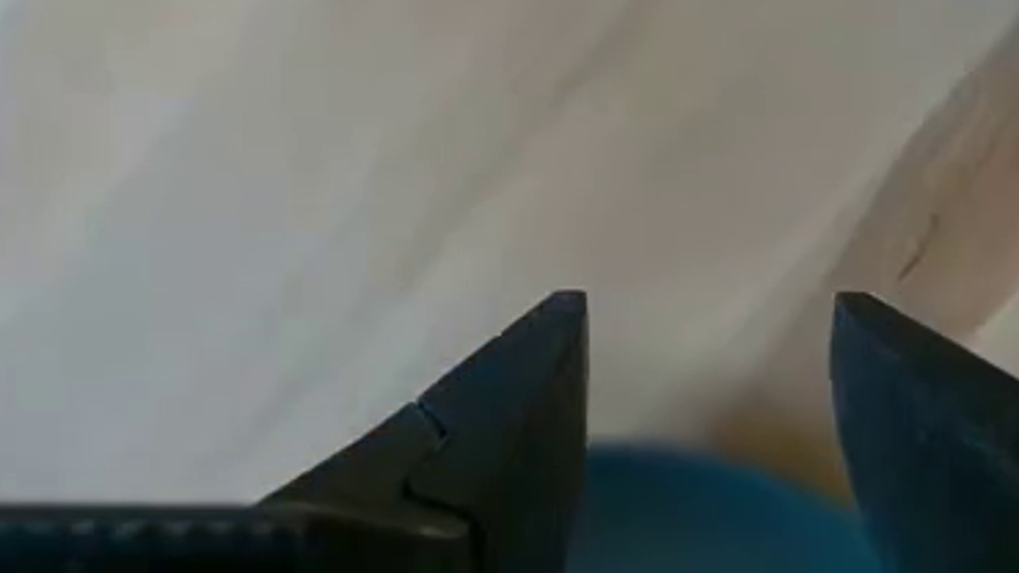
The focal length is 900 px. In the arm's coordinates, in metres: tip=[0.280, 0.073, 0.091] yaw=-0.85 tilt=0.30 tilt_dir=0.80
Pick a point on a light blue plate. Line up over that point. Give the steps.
Light blue plate: pixel (722, 571)
Spot straight below the gripper: (694, 235)
Offset right in the image ≈ 0.007 m
Offset up in the image ≈ -0.080 m
Image right, in the arm's axes = (cos(yaw), sin(yaw)) = (cos(-0.85), sin(-0.85)) = (0.660, -0.751)
Image up, in the arm's axes = (-sin(yaw), cos(yaw)) = (0.751, 0.660)
Move = offset right * image right + offset up * image up = 0.007 * (0.660, -0.751) + (-0.080) * (0.751, 0.660) = (-0.055, -0.058) m
New position = tip + move = (0.280, 0.073) + (-0.055, -0.058) = (0.225, 0.015) m
Length of the move = sqrt((-0.055)^2 + (-0.058)^2) = 0.080 m
Lined up to begin with (within 0.02 m)? 0.080 >= 0.02, so no
